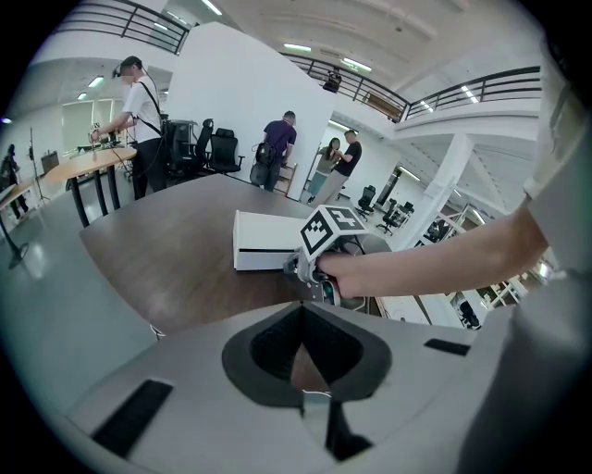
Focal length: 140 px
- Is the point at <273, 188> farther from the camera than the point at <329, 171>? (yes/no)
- No.
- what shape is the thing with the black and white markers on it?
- It's roughly a cube.
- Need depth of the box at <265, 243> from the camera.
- 0.34 meters.
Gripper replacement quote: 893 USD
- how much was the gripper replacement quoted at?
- 893 USD
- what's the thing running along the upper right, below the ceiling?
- It's a dark railing along an upper level.
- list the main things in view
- people, tables, office chairs, white box, marker cube, railings
